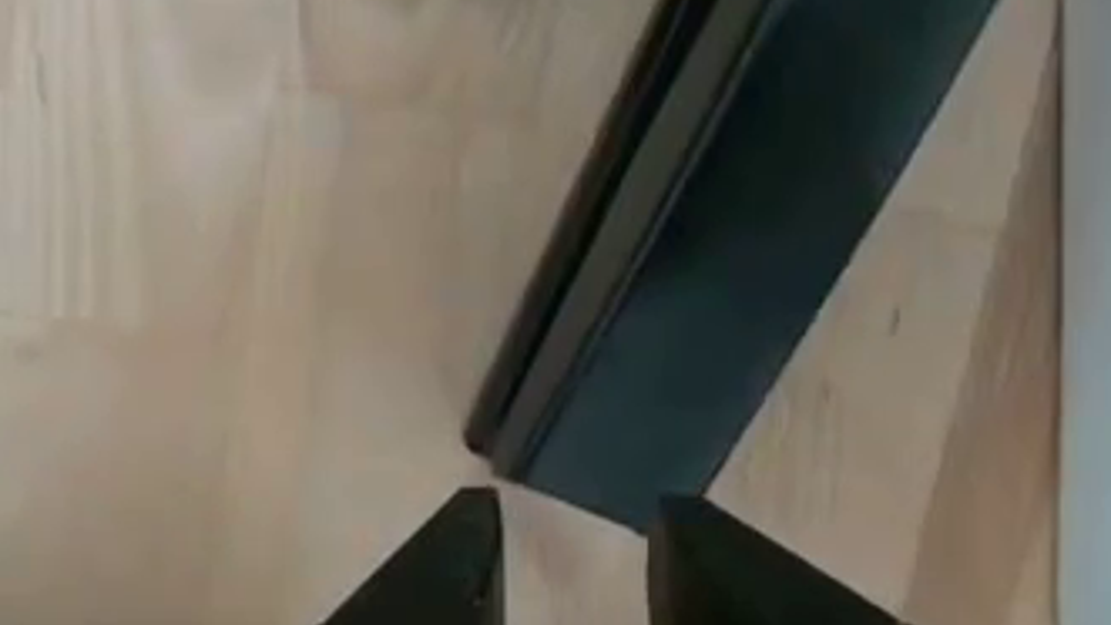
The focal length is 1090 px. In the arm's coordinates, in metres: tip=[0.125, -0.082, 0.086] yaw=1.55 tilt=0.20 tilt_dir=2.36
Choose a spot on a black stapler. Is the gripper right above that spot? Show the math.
Black stapler: pixel (797, 89)
Where the gripper would land: (453, 331)
Gap right in the picture ≈ 0.042 m
Gap up in the picture ≈ 0.044 m
Picture right, in the arm's axes = (cos(yaw), sin(yaw)) = (cos(1.55), sin(1.55)) = (0.021, 1.000)
Picture up, in the arm's axes = (-sin(yaw), cos(yaw)) = (-1.000, 0.021)
Move = gap right · picture right + gap up · picture up = 0.042 · (0.021, 1.000) + 0.044 · (-1.000, 0.021) = (-0.043, 0.043) m
Target = tip + move = (0.125, -0.082) + (-0.043, 0.043) = (0.082, -0.039) m
Length of the move = √((-0.043)² + 0.043²) = 0.061 m
Lined up (within 0.02 m)? 0.061 ≥ 0.02, so no
